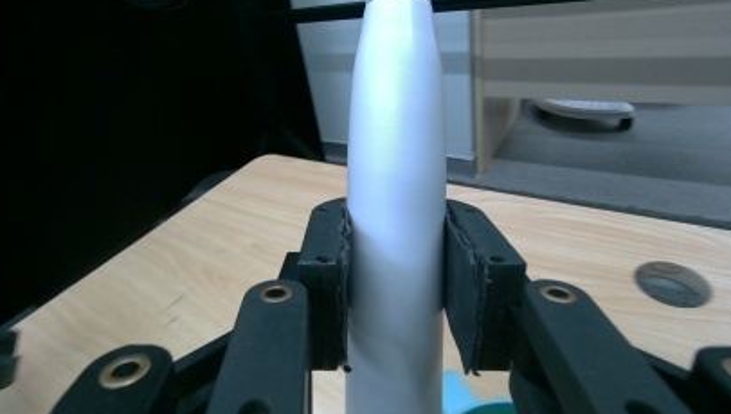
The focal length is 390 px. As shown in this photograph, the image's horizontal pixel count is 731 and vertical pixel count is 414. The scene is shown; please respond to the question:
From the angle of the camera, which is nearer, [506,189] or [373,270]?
[373,270]

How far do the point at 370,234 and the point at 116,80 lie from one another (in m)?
0.93

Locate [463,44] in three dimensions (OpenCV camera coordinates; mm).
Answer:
(321, -534, 1280)

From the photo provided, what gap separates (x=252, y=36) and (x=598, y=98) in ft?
3.50

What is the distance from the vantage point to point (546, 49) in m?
1.19

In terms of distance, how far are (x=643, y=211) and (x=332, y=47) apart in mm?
1199

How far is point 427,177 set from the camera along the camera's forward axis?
0.09 meters

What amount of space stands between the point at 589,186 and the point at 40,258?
1.53m

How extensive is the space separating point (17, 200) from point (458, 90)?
123.7 cm

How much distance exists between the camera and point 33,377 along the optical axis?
346mm

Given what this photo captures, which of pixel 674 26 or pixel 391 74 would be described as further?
pixel 674 26

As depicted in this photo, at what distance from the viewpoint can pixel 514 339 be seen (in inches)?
2.91

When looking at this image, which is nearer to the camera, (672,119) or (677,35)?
(677,35)

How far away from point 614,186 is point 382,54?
1.50 metres

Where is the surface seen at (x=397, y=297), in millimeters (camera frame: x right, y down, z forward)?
(7, 20, 88)

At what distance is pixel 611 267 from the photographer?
33.9 cm

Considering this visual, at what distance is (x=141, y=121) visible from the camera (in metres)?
0.88

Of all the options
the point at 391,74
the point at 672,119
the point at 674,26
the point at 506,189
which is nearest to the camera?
the point at 391,74

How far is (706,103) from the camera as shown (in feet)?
3.54

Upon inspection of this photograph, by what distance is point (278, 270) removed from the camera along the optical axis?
1.336 feet

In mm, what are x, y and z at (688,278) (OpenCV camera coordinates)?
(261, 58, 317)

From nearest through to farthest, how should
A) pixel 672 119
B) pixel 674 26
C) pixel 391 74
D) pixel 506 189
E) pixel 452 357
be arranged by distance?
pixel 391 74 < pixel 452 357 < pixel 674 26 < pixel 506 189 < pixel 672 119

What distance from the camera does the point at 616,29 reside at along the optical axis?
1.08m
